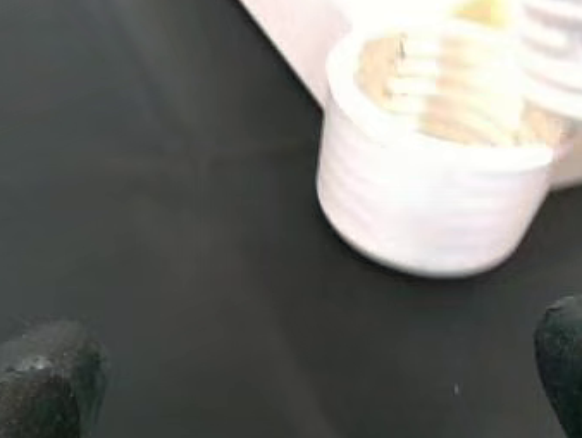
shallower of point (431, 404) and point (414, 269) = point (431, 404)
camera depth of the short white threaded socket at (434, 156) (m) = 0.160
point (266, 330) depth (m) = 0.172
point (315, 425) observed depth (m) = 0.153
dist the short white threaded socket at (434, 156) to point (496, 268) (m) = 0.053
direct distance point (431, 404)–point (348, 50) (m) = 0.090
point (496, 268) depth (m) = 0.197
